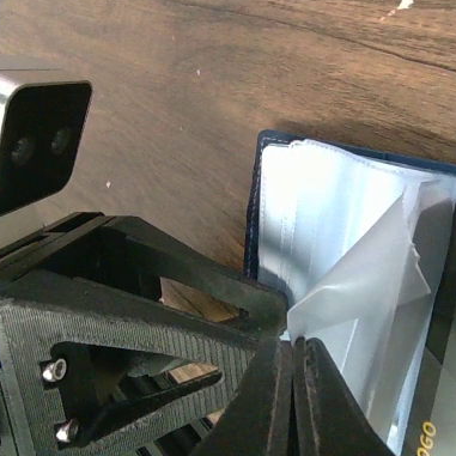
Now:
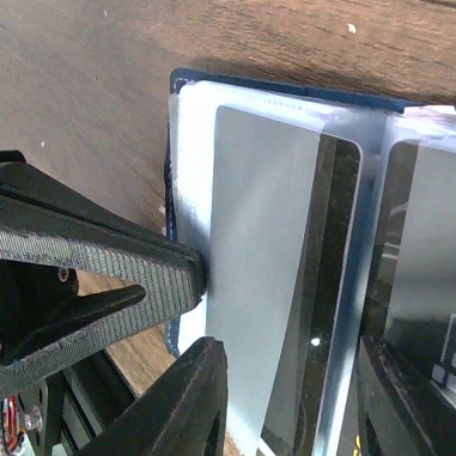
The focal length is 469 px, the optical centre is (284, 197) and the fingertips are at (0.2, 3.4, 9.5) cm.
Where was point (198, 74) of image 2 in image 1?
[288, 136]
